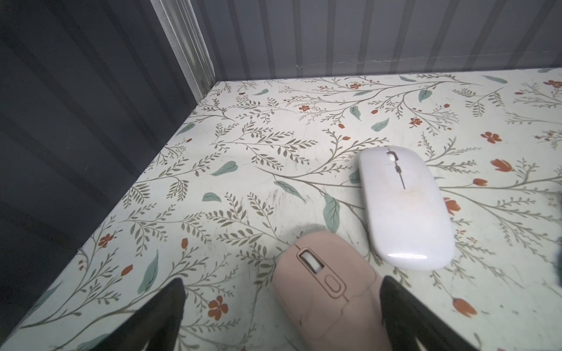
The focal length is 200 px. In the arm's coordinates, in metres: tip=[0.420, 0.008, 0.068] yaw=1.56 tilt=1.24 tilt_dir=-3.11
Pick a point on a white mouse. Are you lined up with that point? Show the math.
White mouse: at (404, 206)
Going straight down, the gripper lands at: (287, 302)
Offset right in the picture ≈ 0.089 m
Offset up in the picture ≈ 0.057 m
Picture right, in the arm's axes = (cos(yaw), sin(yaw)) = (cos(1.56), sin(1.56)) = (0.011, 1.000)
Picture up, in the arm's axes = (-sin(yaw), cos(yaw)) = (-1.000, 0.011)
Move = offset right * picture right + offset up * picture up = 0.089 * (0.011, 1.000) + 0.057 * (-1.000, 0.011) = (-0.056, 0.090) m
Goal = tip + move = (0.420, 0.008) + (-0.056, 0.090) = (0.364, 0.098) m
Distance to move = sqrt((-0.056)^2 + 0.090^2) = 0.106 m
Lined up (within 0.02 m)? 0.106 >= 0.02, so no
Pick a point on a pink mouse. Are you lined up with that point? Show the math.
Pink mouse: at (328, 292)
Going straight down, the gripper lands at: (287, 302)
Offset right in the picture ≈ 0.024 m
Offset up in the picture ≈ 0.002 m
Picture right, in the arm's axes = (cos(yaw), sin(yaw)) = (cos(1.56), sin(1.56)) = (0.011, 1.000)
Picture up, in the arm's axes = (-sin(yaw), cos(yaw)) = (-1.000, 0.011)
Move = offset right * picture right + offset up * picture up = 0.024 * (0.011, 1.000) + 0.002 * (-1.000, 0.011) = (-0.002, 0.024) m
Goal = tip + move = (0.420, 0.008) + (-0.002, 0.024) = (0.418, 0.032) m
Distance to move = sqrt((-0.002)^2 + 0.024^2) = 0.024 m
Lined up (within 0.02 m)? 0.024 >= 0.02, so no
